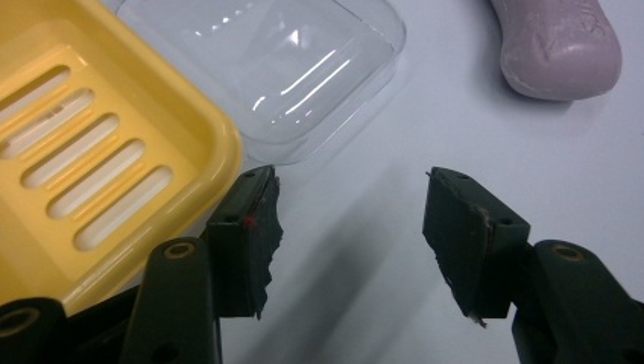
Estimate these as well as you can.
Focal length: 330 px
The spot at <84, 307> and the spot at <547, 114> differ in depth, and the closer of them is the spot at <84, 307>.
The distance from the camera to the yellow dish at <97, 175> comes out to 12.9 centimetres.
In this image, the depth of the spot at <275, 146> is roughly 14.7 centimetres.
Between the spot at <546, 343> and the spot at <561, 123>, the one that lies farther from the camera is the spot at <561, 123>.
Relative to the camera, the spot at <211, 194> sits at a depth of 10.5 centimetres.
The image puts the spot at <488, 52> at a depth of 17.1 centimetres.
